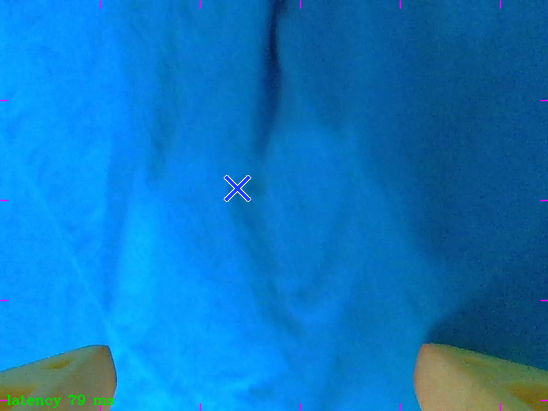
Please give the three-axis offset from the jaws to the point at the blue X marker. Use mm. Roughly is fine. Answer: 10 mm left, 22 mm up, 69 mm forward
